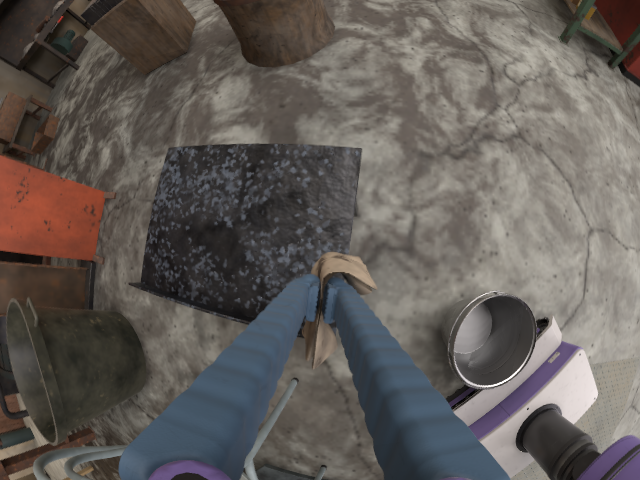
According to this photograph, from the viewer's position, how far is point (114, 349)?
2.887ft

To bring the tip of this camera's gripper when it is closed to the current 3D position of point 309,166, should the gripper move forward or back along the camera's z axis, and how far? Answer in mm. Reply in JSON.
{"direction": "forward", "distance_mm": 232}

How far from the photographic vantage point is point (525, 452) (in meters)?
0.488

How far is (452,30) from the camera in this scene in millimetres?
968

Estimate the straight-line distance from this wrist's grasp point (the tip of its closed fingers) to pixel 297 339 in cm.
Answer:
71.1

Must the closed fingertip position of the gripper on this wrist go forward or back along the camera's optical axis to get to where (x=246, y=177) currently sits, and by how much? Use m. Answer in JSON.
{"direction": "forward", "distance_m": 0.257}

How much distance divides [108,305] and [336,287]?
1.542 m

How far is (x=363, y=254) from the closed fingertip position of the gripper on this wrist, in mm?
650

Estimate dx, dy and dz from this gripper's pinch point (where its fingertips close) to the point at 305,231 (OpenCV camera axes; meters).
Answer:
(-0.030, -0.082, 0.217)

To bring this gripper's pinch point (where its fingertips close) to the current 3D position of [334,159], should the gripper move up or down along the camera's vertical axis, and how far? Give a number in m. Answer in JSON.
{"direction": "up", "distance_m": 0.229}

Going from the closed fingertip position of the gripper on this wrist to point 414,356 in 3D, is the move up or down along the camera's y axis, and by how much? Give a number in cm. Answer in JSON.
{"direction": "down", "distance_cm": 35.3}

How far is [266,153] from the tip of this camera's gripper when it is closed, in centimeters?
38.0

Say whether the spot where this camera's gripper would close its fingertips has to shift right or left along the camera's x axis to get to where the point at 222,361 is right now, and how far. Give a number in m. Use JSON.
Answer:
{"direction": "left", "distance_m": 0.040}

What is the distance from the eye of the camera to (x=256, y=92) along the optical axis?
3.636 feet

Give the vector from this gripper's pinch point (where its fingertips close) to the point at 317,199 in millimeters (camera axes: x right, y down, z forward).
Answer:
(-7, -145, 221)

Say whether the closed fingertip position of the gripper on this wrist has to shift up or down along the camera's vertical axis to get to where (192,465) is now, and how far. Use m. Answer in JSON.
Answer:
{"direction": "up", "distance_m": 0.020}

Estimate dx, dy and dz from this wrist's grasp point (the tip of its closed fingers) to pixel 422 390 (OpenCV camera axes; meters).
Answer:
(0.038, -0.007, -0.210)

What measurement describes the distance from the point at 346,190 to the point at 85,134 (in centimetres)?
230.5

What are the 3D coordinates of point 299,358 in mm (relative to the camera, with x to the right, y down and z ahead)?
(-77, 444, 922)

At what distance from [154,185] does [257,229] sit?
0.992 meters
